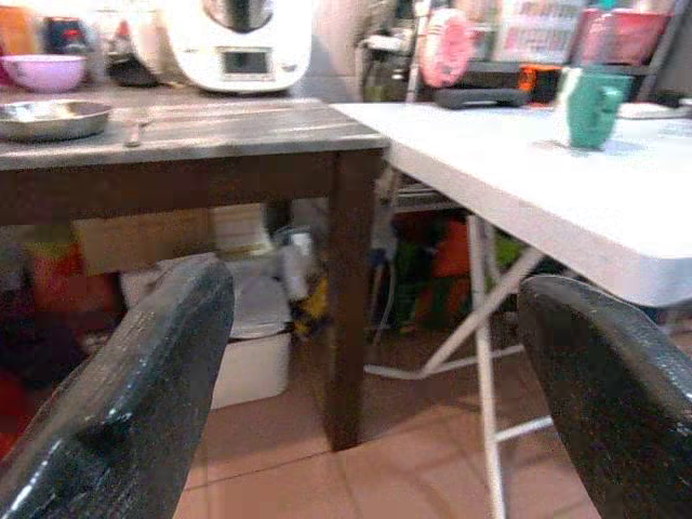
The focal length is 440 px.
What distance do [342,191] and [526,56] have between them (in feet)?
2.194

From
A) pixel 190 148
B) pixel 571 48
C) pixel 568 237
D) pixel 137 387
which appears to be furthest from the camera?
pixel 571 48

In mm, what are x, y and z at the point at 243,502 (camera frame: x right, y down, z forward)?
(-217, 494, 882)

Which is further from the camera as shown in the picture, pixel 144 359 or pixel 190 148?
pixel 190 148

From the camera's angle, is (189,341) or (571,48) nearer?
(189,341)

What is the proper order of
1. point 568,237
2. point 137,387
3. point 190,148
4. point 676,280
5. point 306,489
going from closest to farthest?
point 137,387
point 676,280
point 568,237
point 190,148
point 306,489

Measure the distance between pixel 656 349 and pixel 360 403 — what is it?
36.82 inches

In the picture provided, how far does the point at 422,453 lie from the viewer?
989 millimetres

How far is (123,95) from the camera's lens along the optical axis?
0.895m

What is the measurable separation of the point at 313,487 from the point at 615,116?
86.0 cm

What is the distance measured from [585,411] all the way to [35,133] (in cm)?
63.7

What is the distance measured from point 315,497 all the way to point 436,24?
3.255ft

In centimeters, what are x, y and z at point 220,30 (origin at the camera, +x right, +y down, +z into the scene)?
(-27.2, -47.2, 90.4)

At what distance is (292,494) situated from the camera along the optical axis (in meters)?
0.899

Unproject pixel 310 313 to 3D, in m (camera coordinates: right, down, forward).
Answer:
(-0.111, 0.151, 1.207)

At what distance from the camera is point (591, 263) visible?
35.3cm

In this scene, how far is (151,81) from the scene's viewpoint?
0.999 metres

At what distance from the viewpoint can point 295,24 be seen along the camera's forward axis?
37.33 inches

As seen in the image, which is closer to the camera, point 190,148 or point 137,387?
point 137,387

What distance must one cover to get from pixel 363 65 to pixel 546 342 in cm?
121.9

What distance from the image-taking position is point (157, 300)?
0.075 metres

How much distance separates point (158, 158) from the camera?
54.4 centimetres

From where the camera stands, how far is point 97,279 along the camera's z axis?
1096 mm
